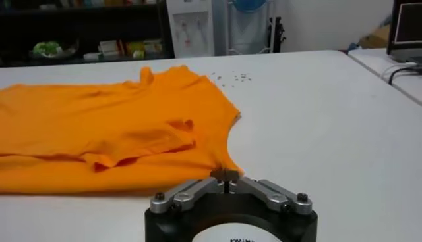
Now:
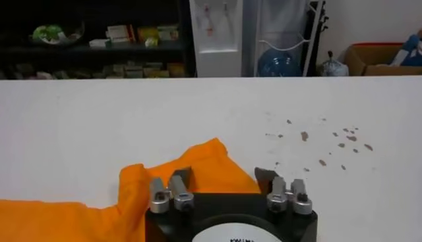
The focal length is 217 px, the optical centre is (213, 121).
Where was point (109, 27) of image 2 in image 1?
[101, 43]
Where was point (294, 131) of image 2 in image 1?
[214, 76]
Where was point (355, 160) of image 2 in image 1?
[239, 83]
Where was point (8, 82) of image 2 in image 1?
[41, 67]
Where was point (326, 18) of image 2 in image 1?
[282, 31]
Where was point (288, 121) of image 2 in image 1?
[213, 73]
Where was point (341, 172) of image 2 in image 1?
[230, 87]
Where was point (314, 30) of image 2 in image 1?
[272, 40]
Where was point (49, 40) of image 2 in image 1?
[47, 54]
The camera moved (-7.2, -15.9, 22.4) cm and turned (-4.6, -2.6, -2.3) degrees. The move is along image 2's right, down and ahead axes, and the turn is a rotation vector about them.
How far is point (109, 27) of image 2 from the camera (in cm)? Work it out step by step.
Same point in image 1: (101, 43)
Lens distortion: small
Corrected for the turn = (101, 43) rotated by (4.6, 2.6, 2.3) degrees = (113, 20)
Parallax in y = 20 - 27 = -7 px, too small to triangulate
Estimated depth: about 155.3 cm
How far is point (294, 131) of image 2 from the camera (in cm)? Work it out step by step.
Same point in image 1: (214, 76)
Lens distortion: small
Corrected for the turn = (214, 76) rotated by (4.6, 2.6, 2.3) degrees = (226, 58)
Parallax in y = 58 - 131 = -73 px
Pixels from centre = 58 - 121 = -63 px
Depth = (focal length * move down - pixels from centre * move ahead) / parallax = (217 * (-15.9) - (-63) * 22.4) / (-73) = (-3450.3 - (-1411.2)) / (-73) = -2039.1 / (-73) = 27.9 cm
